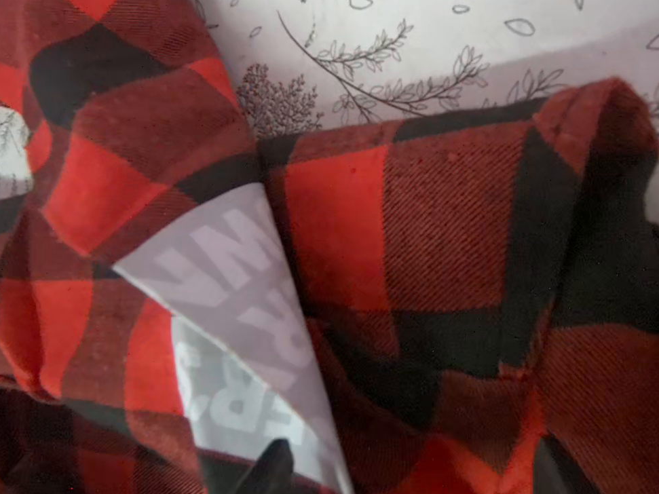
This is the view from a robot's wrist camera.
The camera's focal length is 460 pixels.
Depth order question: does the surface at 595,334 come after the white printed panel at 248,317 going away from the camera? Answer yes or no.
no
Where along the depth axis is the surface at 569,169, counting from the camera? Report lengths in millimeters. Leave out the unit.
80
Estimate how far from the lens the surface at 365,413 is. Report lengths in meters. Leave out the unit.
0.122
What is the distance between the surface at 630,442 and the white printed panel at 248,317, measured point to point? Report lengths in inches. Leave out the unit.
3.4
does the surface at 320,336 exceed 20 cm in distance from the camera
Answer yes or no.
no
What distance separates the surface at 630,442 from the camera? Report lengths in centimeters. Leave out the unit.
8.6
